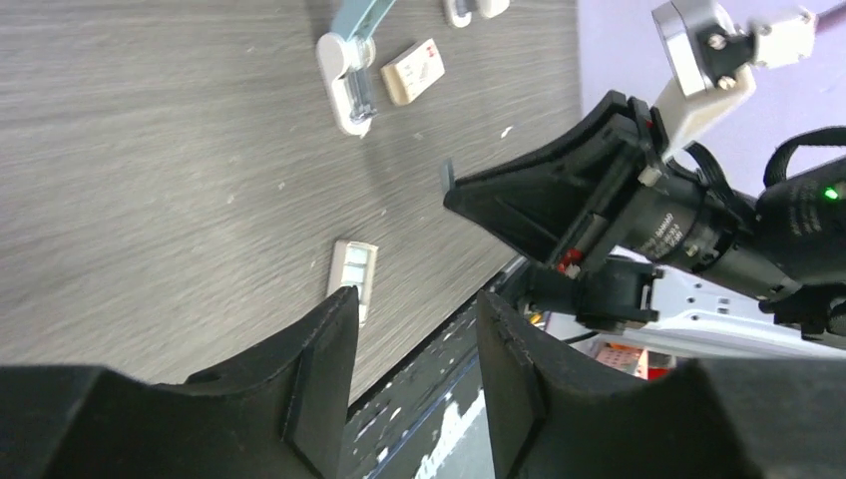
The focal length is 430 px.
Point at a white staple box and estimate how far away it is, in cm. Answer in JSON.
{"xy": [412, 72], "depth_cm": 33.0}
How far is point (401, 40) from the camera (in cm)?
34.3
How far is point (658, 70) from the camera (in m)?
0.655
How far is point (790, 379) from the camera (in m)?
0.033
